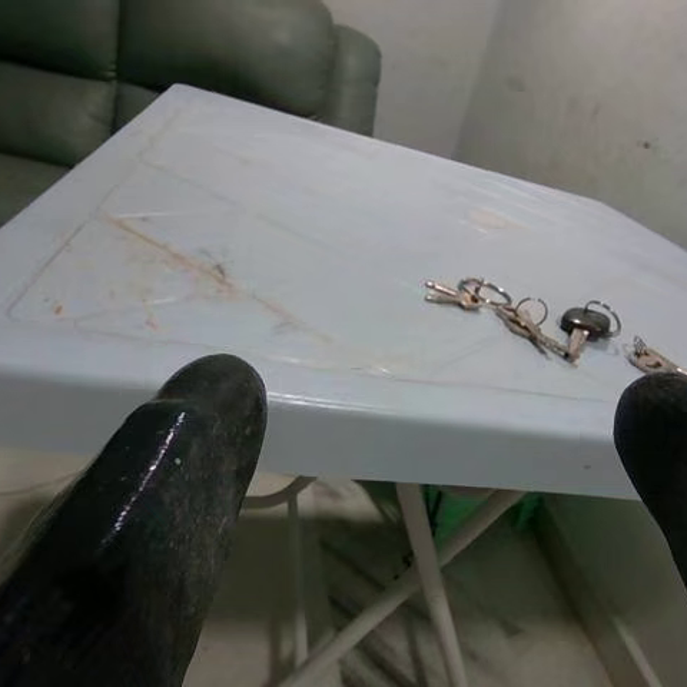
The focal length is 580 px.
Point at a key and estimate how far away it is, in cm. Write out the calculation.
Position in the image: (586, 325)
Endpoints: (572, 308), (594, 340)
Apparent size = sqrt((594 - 572)^2 + (340 - 308)^2) = 39 px
True size: about 2.9 cm
Distance = focal length * true size / apparent size = 580 * 2.9 / 39 = 43.1 cm
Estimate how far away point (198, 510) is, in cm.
7.2
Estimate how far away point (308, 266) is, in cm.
38.7
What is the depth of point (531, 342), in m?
0.382
